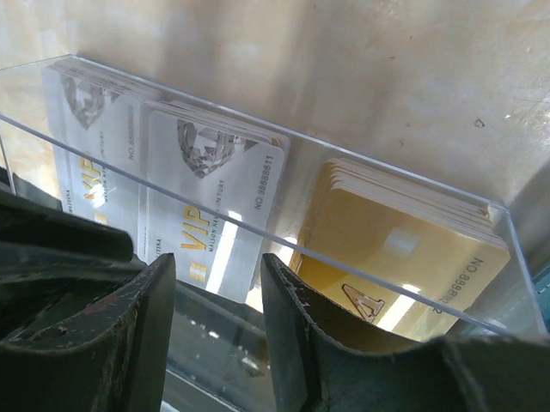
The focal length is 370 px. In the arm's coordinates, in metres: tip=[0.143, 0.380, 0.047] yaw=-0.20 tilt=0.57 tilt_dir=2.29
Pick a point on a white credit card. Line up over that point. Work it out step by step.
White credit card: at (210, 165)
Going straight down, the gripper lands at: (236, 237)
Error right in the picture ≈ -0.010 m
Error up in the picture ≈ 0.034 m
Picture right, in the arm's axes = (cos(yaw), sin(yaw)) = (cos(-0.20), sin(-0.20)) = (0.980, -0.199)
Picture up, in the arm's axes = (-sin(yaw), cos(yaw)) = (0.199, 0.980)
Move = error right * picture right + error up * picture up = -0.010 * (0.980, -0.199) + 0.034 * (0.199, 0.980) = (-0.003, 0.035) m
Target = tip + move = (0.143, 0.380) + (-0.003, 0.035) = (0.140, 0.415) m
Distance to move = sqrt((-0.003)^2 + 0.035^2) = 0.035 m
Lined up to begin with (within 0.02 m)? 0.035 >= 0.02, so no
